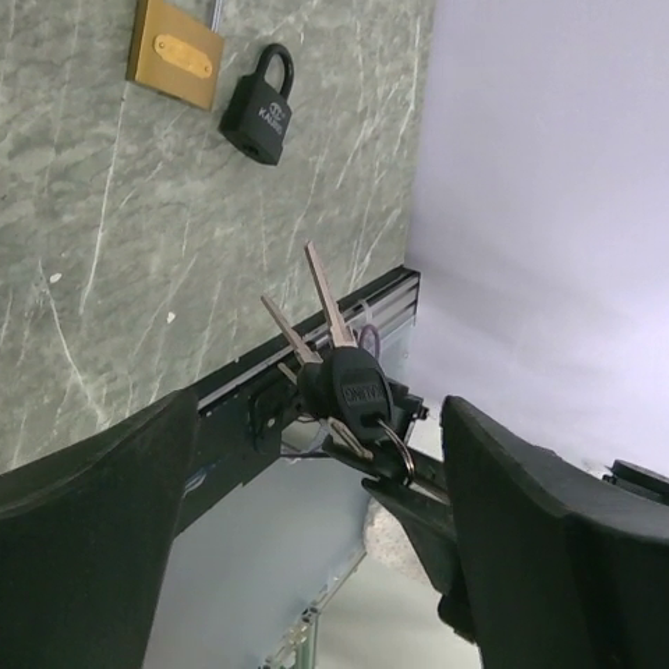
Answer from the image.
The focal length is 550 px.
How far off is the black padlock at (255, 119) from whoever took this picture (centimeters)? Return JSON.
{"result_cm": 41.5}

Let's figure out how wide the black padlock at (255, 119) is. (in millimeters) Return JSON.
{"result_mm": 49}

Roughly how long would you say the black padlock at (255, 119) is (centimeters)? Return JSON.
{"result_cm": 8.8}

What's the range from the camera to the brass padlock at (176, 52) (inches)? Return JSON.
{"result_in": 13.7}

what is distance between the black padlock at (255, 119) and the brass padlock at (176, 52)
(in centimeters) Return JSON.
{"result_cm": 8.0}

